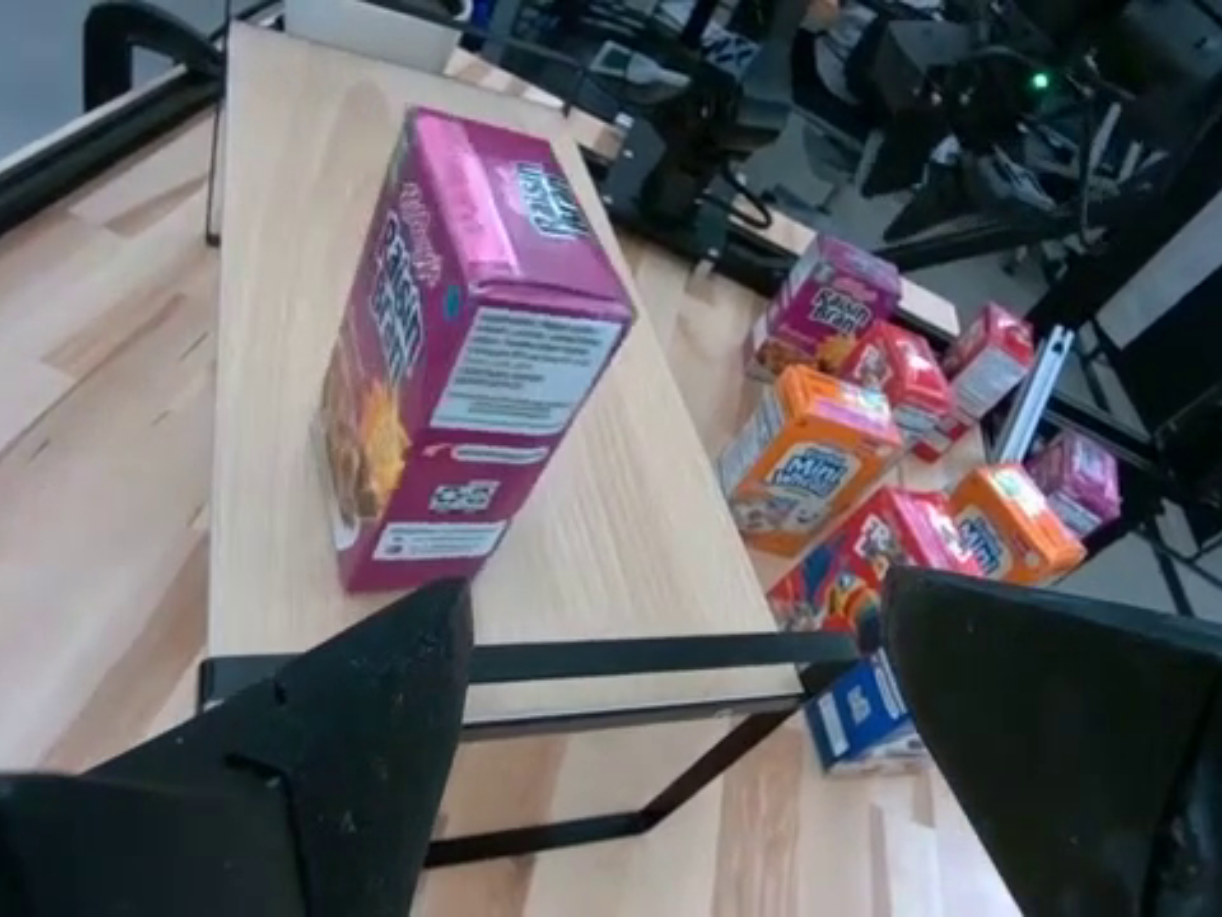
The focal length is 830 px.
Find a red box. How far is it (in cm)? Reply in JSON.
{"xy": [892, 368], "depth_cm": 56.6}
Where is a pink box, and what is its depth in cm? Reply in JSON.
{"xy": [484, 317], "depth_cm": 17.9}
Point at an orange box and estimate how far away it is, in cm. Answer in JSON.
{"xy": [813, 447], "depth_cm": 48.6}
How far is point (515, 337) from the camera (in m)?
0.186
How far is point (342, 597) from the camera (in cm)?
25.1
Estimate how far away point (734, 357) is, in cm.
73.5
